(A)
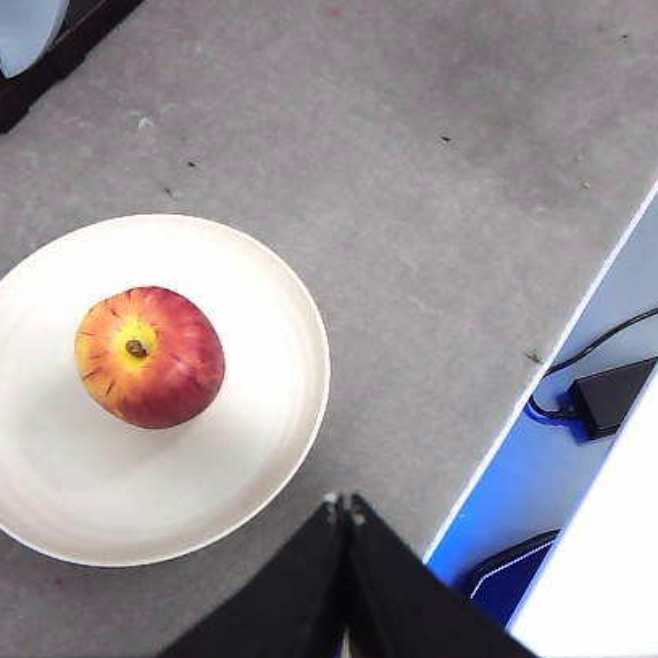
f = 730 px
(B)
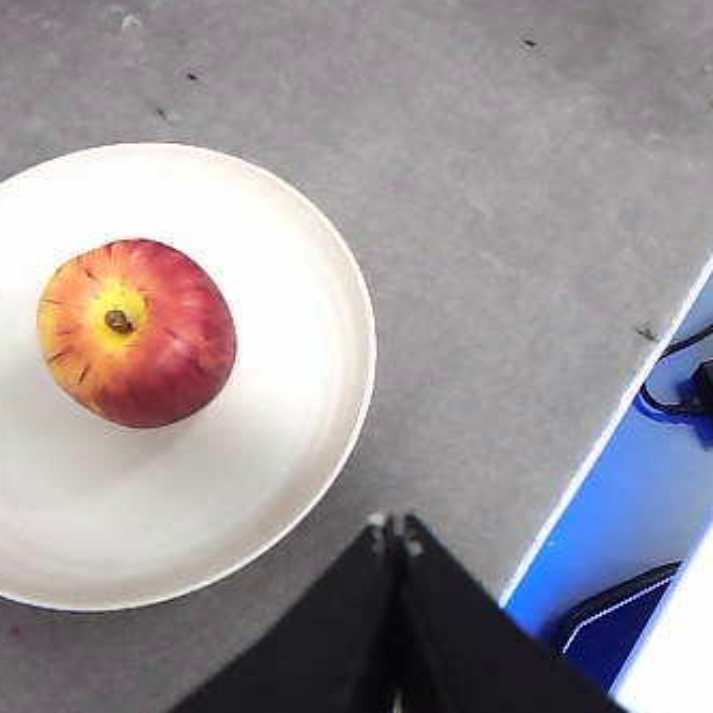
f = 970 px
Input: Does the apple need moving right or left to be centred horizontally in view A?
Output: Right.
